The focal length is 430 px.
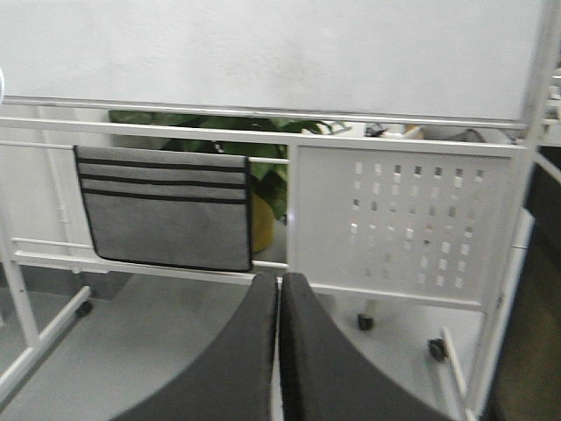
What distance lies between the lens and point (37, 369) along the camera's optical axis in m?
1.228

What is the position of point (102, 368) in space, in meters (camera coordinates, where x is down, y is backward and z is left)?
(0.515, -1.304, 0.544)

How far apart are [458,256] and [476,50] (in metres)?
0.422

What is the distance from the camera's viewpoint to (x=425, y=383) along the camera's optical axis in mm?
1264

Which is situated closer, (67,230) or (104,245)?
(104,245)

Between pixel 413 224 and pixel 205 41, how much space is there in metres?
0.576

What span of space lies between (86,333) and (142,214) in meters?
0.653

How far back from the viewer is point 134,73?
87.2 centimetres

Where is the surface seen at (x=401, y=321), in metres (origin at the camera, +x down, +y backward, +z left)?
(0.429, -1.500, -0.401)

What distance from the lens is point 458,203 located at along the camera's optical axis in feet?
2.960

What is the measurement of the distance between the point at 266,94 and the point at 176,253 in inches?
17.61

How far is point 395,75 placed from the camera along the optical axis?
2.729 ft

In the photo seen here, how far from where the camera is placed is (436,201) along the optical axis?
0.909 m

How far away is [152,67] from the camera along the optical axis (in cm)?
88.5

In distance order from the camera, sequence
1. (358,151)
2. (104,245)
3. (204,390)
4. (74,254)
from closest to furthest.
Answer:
(204,390) < (358,151) < (104,245) < (74,254)

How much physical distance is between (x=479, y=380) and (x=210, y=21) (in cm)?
99.0

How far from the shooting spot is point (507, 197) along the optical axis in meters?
0.876

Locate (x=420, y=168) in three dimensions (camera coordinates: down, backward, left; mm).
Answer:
(-56, -884, -276)

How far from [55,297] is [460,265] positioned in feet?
4.646

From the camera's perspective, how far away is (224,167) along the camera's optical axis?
94.7 cm

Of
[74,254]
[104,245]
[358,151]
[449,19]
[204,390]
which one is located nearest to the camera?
[204,390]

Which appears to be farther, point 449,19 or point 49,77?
point 49,77

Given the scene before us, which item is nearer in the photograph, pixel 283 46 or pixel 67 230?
pixel 283 46
